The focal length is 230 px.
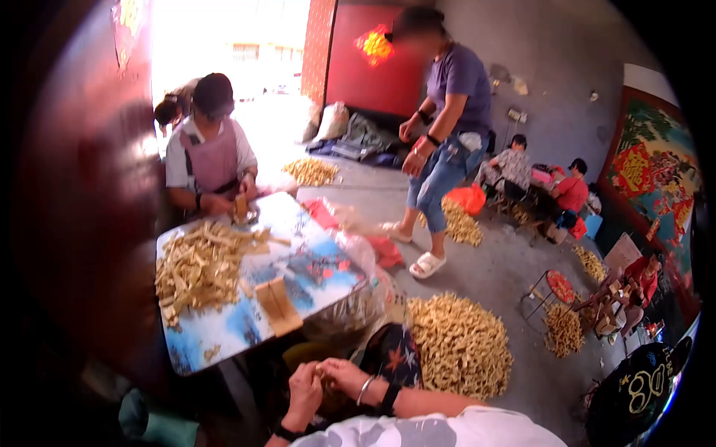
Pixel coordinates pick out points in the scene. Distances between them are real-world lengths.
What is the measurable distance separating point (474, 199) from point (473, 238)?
38.8cm

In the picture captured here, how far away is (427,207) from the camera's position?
40.28 inches

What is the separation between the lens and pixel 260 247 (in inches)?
26.39

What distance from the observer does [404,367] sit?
0.536 metres

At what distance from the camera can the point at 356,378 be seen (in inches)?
15.54

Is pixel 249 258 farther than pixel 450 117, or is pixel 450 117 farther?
pixel 450 117

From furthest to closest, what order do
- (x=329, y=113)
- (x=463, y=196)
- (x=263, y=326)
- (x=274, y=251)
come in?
1. (x=329, y=113)
2. (x=463, y=196)
3. (x=274, y=251)
4. (x=263, y=326)

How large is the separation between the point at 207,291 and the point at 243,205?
350 millimetres

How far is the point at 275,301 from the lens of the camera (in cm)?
50.9

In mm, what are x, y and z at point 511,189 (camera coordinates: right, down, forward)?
(1345, -472, 1639)

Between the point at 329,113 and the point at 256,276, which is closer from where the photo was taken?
the point at 256,276

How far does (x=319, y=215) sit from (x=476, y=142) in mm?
869

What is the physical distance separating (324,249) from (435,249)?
2.381 feet

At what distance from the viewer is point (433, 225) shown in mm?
1079

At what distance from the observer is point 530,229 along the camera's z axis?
167.9 centimetres

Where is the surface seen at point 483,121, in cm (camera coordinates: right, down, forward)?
(55.4, -54.0, 79.8)

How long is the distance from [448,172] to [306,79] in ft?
8.049

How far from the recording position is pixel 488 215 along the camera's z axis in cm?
181.4

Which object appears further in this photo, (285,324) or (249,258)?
(249,258)

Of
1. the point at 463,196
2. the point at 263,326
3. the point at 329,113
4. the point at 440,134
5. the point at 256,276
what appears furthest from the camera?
the point at 329,113

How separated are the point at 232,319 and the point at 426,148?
2.895 feet

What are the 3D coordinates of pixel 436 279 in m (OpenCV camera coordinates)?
(0.474, 0.216, 1.313)

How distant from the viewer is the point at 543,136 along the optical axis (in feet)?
6.895
